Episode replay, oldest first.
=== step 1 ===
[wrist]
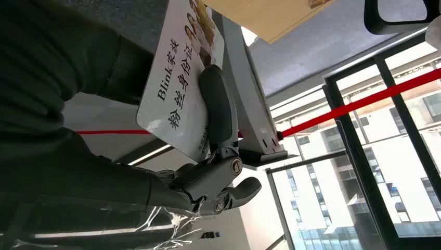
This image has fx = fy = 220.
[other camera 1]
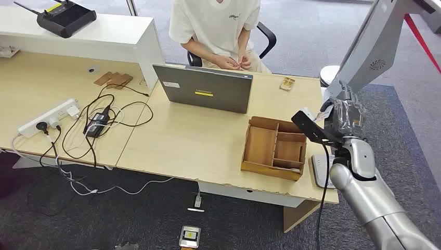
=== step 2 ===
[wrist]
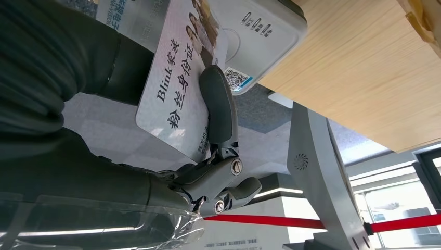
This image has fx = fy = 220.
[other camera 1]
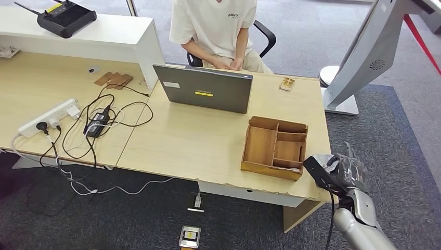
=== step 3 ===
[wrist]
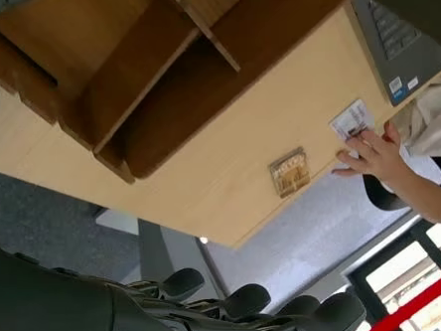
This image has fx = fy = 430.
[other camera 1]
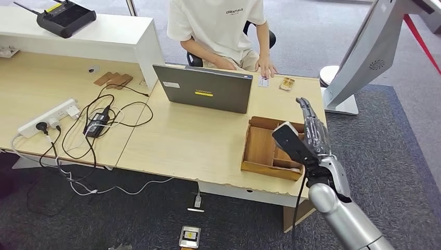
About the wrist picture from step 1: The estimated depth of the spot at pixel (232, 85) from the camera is 1.27m.
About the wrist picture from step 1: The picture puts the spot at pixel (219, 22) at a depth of 1.29m.
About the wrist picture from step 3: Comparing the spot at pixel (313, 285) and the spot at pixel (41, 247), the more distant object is the spot at pixel (313, 285).
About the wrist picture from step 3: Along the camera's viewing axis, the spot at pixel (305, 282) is 3.46m out.
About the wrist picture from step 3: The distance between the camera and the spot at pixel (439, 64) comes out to 0.53m.
